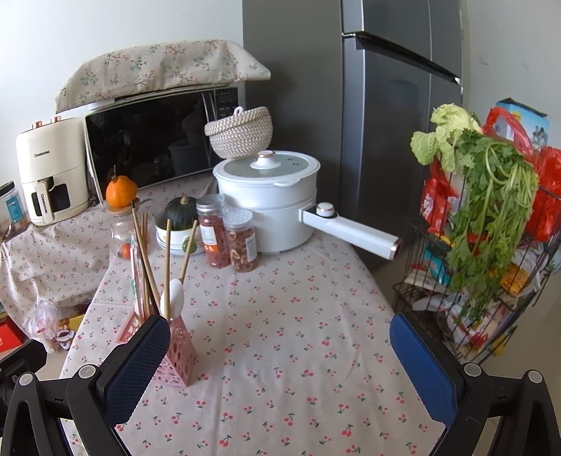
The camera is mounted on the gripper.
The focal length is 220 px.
Between the white electric pot @ (270, 203) and the pink utensil holder @ (179, 354), how far is it?
Around 32.0 centimeters, point to point.

If I'm looking through this camera, how far away is the pink utensil holder @ (179, 354)?
30.2 centimeters.

Could you estimate how far the white electric pot @ (270, 203) is from the camera?
Estimated at 50.3 centimeters.

Please report the distance between the lens and point (361, 240).
About 45.6 centimeters.

Which is closer to the camera if you compare point (494, 208) and point (186, 133)?
It's point (494, 208).

Point (404, 351) closer than point (158, 246)? Write 1 for yes and 0 for no.
1

Guess how far point (443, 208) is from the lens.
Roughly 41.0 centimeters from the viewpoint.

